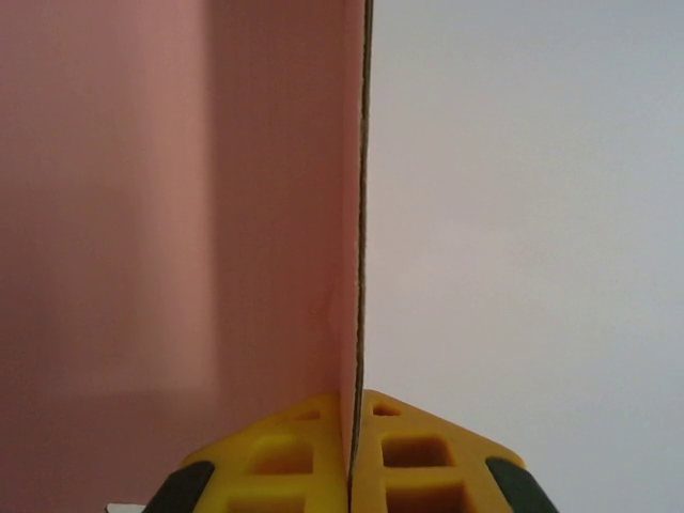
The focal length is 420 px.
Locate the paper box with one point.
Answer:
(160, 214)

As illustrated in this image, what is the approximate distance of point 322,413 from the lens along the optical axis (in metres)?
0.08

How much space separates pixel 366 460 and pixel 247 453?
1.9 centimetres

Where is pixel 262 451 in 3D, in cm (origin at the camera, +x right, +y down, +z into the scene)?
(-1.4, 3.3, 7.1)

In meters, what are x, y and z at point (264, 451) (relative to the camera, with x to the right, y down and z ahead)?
(-0.014, 0.033, 0.071)

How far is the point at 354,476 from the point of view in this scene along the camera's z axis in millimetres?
60

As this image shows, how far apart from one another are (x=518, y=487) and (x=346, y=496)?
0.02m

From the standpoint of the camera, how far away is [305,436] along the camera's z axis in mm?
72

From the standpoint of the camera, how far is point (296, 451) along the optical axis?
7.2cm

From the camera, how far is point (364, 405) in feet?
0.26

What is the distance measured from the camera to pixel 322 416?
0.08 metres

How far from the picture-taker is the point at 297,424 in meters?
0.07

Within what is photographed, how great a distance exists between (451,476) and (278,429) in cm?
3.1

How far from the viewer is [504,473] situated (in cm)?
6.0
